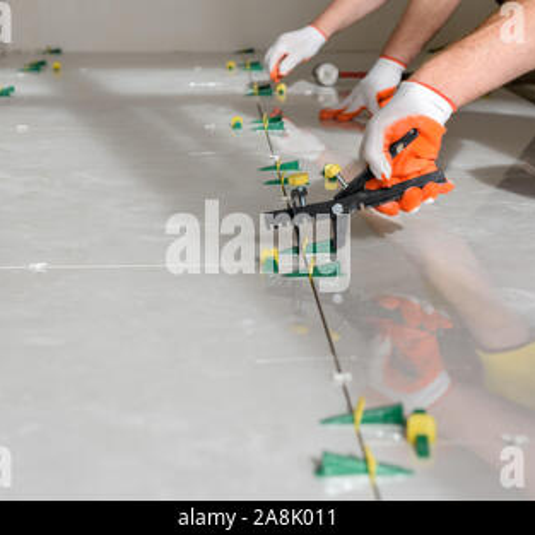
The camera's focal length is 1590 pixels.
Distance of point <214, 346> from the lens?
About 1.56 meters
Distance of the glove cuff at <426, 101> from the lens?
About 1.84 meters
Distance of the green clip base at <354, 467> from the lens?
About 1.34 meters
Distance of the orange and white glove at <416, 154> from the lens?
About 1.85 meters
Distance of point <224, 395> from the lens?
About 1.46 meters
Distance of point <472, 395> from the lens?
About 1.47 meters
Depth to point <197, 308>, please.
About 1.66 meters
